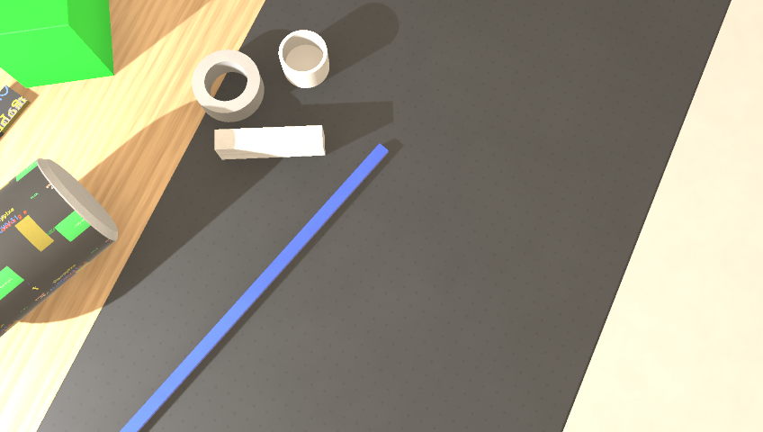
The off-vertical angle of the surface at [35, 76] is 0°.
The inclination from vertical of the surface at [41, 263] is 38°.
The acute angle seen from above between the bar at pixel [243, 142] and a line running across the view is 2°.
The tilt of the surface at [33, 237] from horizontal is 27°.
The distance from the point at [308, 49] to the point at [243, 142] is 94 mm.
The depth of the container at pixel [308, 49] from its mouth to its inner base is 18 mm.
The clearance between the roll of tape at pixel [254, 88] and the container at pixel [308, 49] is 18 mm.
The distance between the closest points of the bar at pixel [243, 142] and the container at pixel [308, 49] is 40 mm.
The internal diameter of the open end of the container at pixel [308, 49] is 31 mm.
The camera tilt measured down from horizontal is 77°.
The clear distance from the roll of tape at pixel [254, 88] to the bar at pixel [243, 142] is 14 mm.
